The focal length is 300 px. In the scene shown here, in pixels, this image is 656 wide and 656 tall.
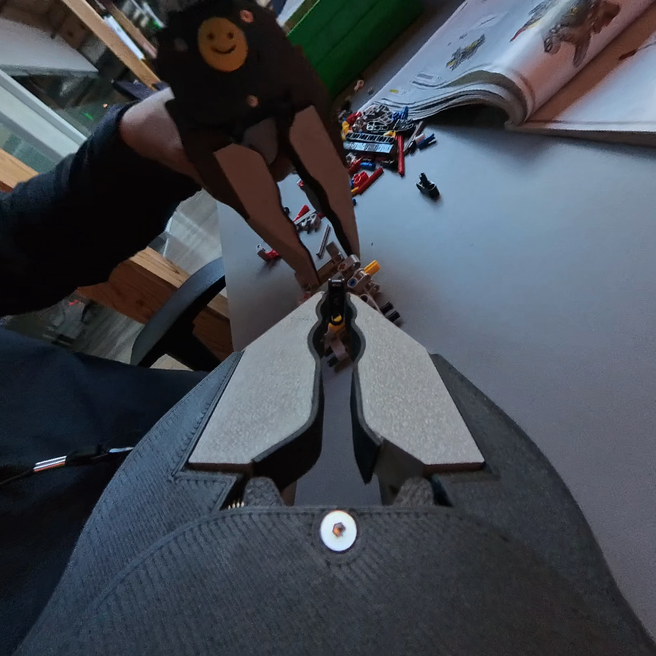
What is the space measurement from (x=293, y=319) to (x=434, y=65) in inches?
14.96

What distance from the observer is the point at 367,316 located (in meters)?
0.114

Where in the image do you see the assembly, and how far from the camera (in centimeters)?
(361,276), 20.0 centimeters

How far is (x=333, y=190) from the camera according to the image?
0.197 meters

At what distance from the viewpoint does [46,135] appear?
3589 mm

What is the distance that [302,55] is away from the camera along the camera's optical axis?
7.03 inches

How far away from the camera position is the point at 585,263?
137 mm

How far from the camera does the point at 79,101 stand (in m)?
4.900

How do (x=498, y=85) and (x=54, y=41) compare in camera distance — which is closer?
(x=498, y=85)

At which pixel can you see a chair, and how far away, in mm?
(173,315), 464 mm

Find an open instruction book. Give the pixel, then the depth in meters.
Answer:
[560,52], 0.172 meters

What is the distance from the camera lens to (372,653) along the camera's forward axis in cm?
3.9

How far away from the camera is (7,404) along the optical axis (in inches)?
9.07

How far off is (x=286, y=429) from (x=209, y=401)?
0.023 metres

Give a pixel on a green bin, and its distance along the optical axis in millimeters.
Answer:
(351, 17), 419 millimeters

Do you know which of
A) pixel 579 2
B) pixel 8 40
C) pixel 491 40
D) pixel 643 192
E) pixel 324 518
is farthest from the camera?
pixel 8 40

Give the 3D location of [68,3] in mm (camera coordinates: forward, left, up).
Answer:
(3480, 2960, 3700)

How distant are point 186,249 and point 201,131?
12.373 ft

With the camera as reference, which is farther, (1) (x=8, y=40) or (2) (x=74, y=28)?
(2) (x=74, y=28)

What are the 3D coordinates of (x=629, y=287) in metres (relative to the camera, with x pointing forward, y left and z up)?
(0.122, -0.127, 0.017)

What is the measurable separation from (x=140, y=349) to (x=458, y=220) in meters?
0.487
